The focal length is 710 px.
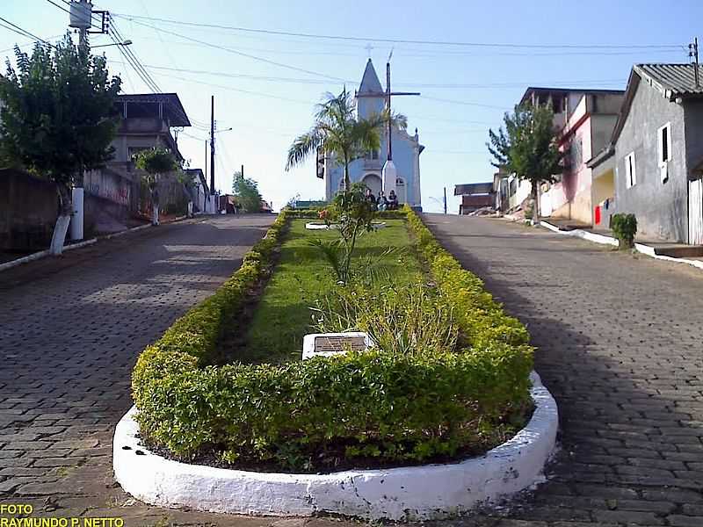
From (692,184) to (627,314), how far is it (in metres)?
8.91

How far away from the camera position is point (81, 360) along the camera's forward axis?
7531 mm

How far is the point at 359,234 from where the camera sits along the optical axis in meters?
13.2

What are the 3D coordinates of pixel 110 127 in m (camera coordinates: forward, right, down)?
(16.88, -5.70, -3.21)

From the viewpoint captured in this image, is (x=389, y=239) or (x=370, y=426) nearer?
(x=370, y=426)

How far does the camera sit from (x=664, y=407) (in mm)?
5555

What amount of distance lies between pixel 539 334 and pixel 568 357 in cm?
109

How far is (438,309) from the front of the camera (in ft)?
20.8

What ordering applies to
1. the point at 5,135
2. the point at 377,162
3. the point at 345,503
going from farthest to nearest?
the point at 377,162
the point at 5,135
the point at 345,503

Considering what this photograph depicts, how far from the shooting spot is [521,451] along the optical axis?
4129 mm

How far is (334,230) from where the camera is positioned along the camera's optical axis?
20828mm

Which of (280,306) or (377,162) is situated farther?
(377,162)

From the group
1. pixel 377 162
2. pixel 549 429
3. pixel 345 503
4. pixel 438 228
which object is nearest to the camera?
pixel 345 503

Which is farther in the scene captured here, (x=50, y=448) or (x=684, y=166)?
(x=684, y=166)

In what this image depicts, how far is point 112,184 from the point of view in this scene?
2561 cm

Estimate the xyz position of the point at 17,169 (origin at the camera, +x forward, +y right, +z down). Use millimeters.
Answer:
(16781, -7860, -2200)

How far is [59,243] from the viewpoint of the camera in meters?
16.9

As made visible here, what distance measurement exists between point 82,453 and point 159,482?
1208 mm

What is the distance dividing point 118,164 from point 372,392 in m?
31.5

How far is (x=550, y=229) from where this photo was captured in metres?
26.6

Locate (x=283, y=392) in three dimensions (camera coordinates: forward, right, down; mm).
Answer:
(4098, -391, 739)

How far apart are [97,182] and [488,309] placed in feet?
64.2

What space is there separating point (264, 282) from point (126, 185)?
17556mm
